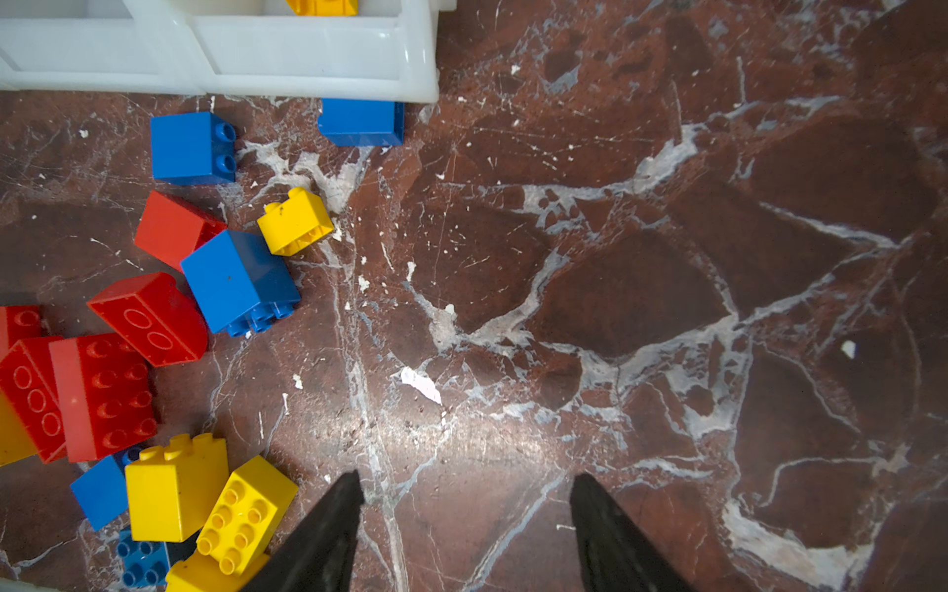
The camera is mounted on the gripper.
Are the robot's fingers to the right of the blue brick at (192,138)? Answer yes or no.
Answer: yes
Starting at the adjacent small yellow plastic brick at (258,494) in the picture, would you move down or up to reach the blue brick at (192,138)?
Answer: up
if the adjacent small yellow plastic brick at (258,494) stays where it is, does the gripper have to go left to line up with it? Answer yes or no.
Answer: yes
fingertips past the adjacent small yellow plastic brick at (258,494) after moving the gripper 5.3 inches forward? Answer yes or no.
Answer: yes
